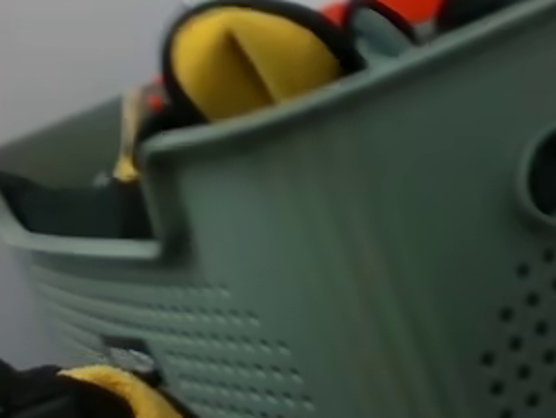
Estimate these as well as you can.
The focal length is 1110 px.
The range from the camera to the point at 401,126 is 33 centimeters.
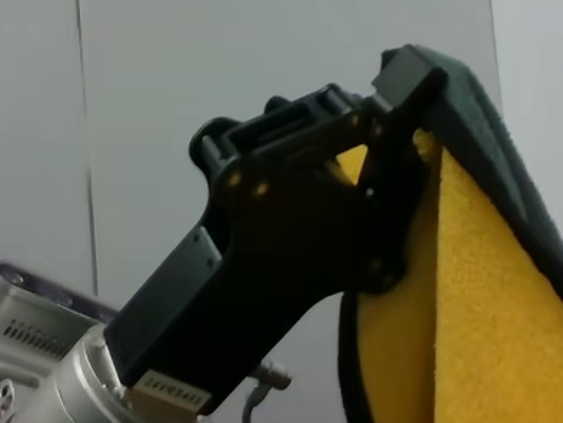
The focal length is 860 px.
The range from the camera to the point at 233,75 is 68 centimeters.
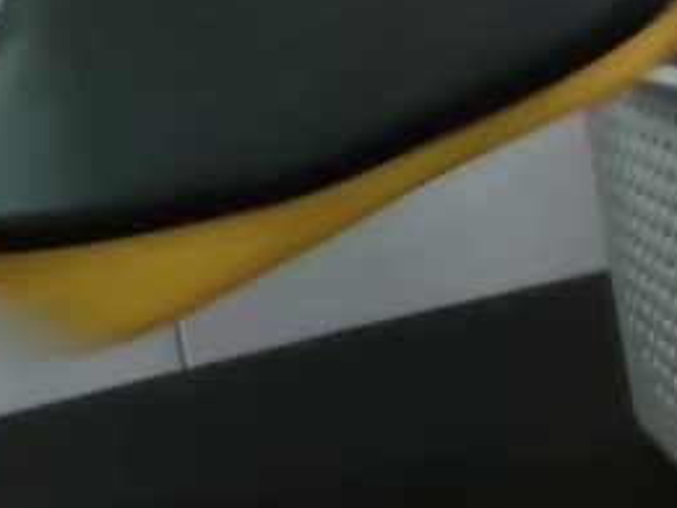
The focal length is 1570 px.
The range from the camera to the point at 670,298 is 55 centimeters.
